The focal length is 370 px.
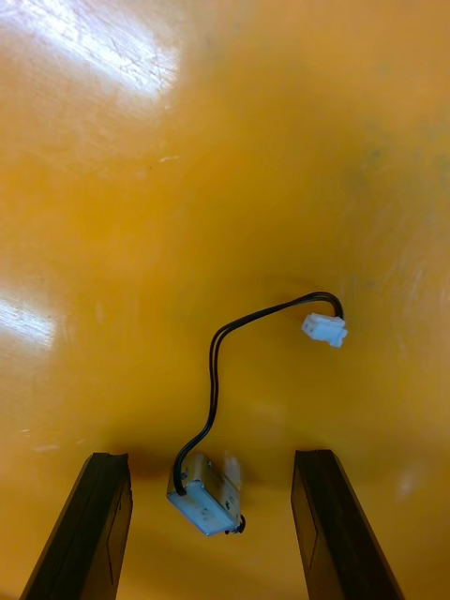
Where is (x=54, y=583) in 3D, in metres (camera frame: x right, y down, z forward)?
(-0.030, 0.054, 0.068)

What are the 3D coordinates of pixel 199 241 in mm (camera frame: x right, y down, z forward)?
(-4, -11, 79)

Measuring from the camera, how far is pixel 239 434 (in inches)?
3.89

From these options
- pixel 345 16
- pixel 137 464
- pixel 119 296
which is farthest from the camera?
pixel 137 464

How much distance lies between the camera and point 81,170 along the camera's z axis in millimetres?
73

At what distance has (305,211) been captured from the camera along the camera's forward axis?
2.99 inches

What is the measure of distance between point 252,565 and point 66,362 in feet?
0.306

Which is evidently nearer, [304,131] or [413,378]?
[304,131]

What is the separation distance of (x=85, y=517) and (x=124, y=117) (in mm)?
85

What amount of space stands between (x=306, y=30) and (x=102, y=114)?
0.131 ft

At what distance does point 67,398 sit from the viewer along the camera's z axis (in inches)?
3.75

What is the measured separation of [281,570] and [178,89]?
0.144 meters

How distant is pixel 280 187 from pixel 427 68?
3.3 centimetres

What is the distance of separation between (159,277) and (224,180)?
0.99 inches

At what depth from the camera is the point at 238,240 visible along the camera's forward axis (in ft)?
0.257

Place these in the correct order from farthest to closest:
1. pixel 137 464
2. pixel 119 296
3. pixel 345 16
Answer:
1. pixel 137 464
2. pixel 119 296
3. pixel 345 16

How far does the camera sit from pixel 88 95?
0.068 meters

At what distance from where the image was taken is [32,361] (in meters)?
0.091

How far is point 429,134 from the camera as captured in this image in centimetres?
7.0

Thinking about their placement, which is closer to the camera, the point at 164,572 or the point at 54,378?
the point at 54,378

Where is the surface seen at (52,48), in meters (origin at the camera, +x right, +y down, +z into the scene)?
(-0.029, -0.044, 0.065)

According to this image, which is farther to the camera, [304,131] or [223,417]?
[223,417]

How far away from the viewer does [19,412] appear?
9.7cm
